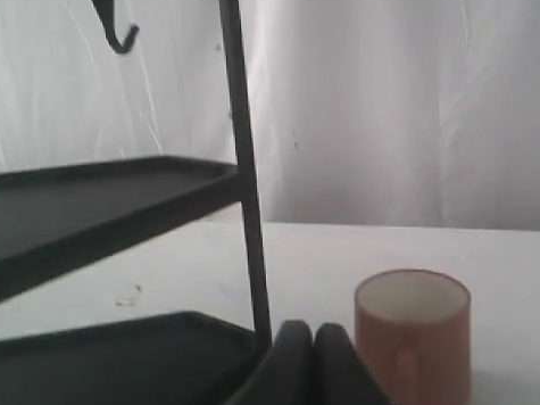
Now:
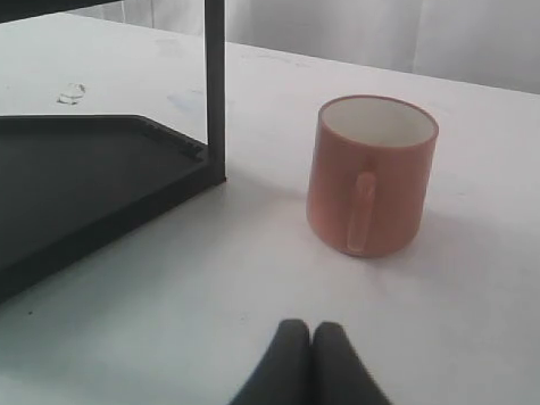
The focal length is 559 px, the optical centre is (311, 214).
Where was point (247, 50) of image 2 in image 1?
[284, 228]
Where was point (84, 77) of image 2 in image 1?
[139, 278]
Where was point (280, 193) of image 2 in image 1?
hidden
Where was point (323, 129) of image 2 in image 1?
[360, 310]
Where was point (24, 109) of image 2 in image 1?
[88, 318]
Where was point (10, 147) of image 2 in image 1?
[77, 359]
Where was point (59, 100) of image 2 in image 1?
[118, 303]
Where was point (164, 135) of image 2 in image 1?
[214, 328]
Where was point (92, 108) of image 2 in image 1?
[148, 307]
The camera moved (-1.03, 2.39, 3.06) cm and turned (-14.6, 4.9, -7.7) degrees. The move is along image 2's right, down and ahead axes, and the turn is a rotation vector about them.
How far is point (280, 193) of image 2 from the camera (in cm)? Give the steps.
Match in image 1: hidden, so can't triangulate
Depth ≈ 46.2 cm
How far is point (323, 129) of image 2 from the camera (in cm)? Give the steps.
Match in image 1: (360, 310)
Lens distortion: small
With the camera's turn undone = (360, 310) rotated by (14.6, -4.9, 7.7) degrees = (308, 169)
Disparity in y = 169 - 129 = 40 px
Pixels from centre = 169 - 214 = -45 px
Depth = (focal length × move down - pixels from centre × move ahead) / disparity = (559 × 2.39 - (-45) × 3.06) / 40 = (1336.01 - (-137.7)) / 40 = 1473.71 / 40 = 36.8 cm
